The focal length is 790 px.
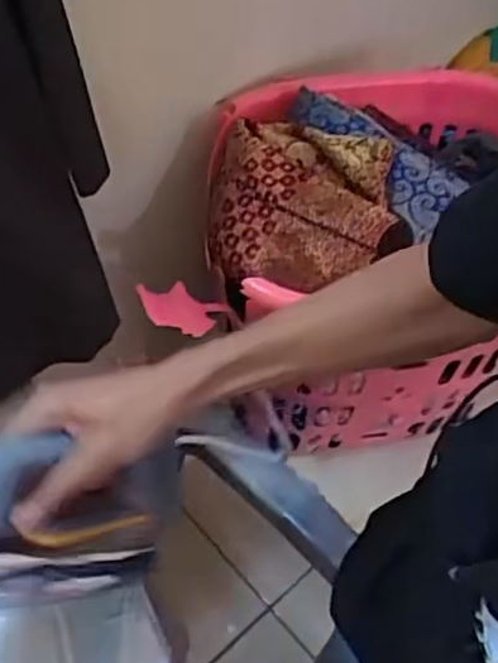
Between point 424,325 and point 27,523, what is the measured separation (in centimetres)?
29.2

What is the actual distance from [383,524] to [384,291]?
22.7 centimetres

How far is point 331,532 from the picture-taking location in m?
1.072

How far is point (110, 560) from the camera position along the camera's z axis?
1.936ft

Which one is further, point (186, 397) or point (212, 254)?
point (212, 254)

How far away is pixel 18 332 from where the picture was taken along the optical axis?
679 mm

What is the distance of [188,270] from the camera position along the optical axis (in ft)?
3.340

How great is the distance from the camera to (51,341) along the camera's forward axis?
0.711 meters

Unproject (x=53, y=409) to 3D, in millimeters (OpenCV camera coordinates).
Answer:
(-128, 51, 522)

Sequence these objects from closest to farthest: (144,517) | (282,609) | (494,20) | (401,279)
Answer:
(401,279), (144,517), (494,20), (282,609)

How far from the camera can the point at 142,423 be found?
1.715 feet

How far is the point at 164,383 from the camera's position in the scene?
52.2 cm

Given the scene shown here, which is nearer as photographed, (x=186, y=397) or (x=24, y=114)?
(x=186, y=397)

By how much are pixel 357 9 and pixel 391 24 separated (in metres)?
0.101

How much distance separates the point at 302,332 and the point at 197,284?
52.9cm

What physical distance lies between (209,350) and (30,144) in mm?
268

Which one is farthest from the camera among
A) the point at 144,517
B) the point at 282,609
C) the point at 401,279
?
the point at 282,609

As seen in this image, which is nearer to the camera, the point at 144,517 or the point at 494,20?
the point at 144,517

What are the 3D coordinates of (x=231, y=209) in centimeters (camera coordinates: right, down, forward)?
(-1.9, -13.6, 86.6)

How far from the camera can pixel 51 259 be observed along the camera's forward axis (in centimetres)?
69.3

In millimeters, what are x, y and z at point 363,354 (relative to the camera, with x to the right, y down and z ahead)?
(77, 15, 526)

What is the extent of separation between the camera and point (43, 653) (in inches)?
24.81

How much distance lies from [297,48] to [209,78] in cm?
12.7
